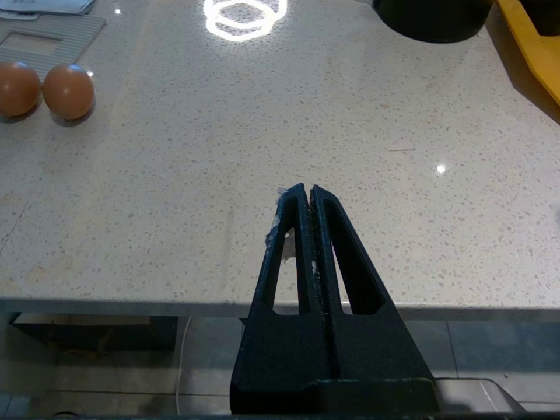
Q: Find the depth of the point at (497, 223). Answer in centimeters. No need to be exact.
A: It's roughly 32cm from the lens.
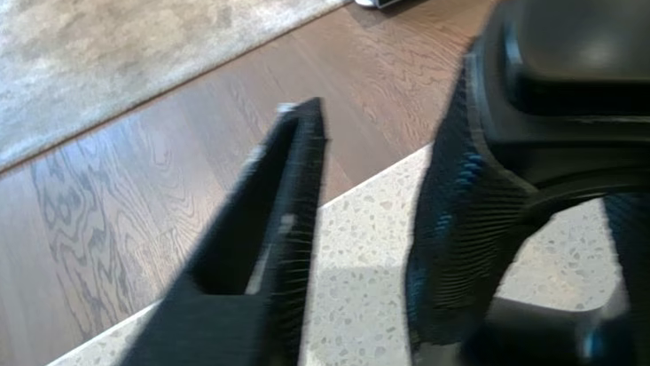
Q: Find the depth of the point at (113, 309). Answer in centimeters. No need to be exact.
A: It's roughly 126cm from the lens.
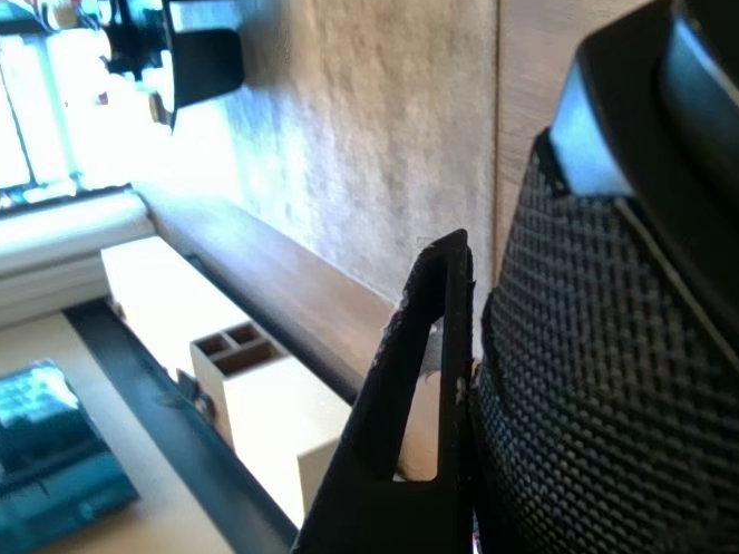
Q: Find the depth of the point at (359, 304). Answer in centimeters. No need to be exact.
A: It's roughly 267cm from the lens.
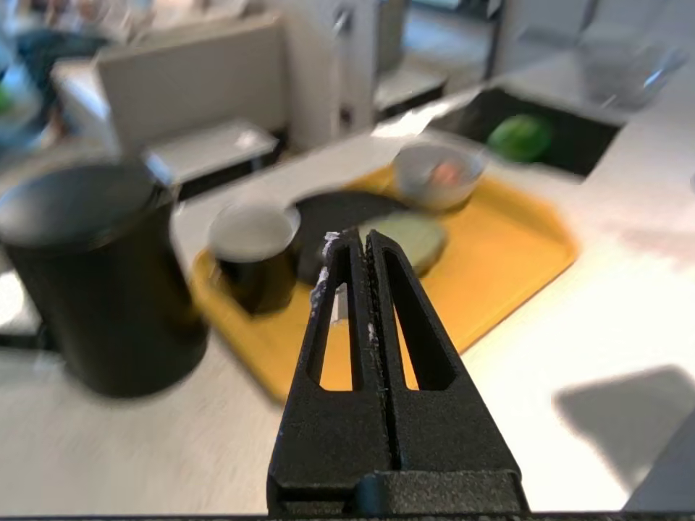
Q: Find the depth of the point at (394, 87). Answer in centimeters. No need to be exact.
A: It's roughly 264cm from the lens.
